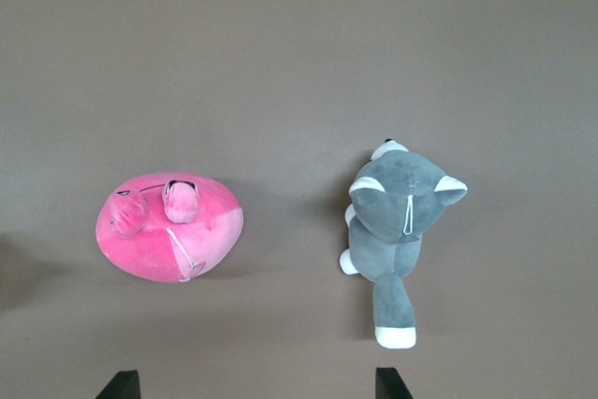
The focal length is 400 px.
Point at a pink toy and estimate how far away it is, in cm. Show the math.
Pixel: (169, 226)
Opposite edges: (96, 227), (241, 227)
Apparent span = 241 - 96 = 145 px
Actual span ≈ 18.1 cm
Distance from the camera = focal length * actual span / apparent span = 400 * 18.1 / 145 = 49.9 cm
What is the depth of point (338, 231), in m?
0.619
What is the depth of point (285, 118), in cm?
60.7
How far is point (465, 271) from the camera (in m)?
0.626
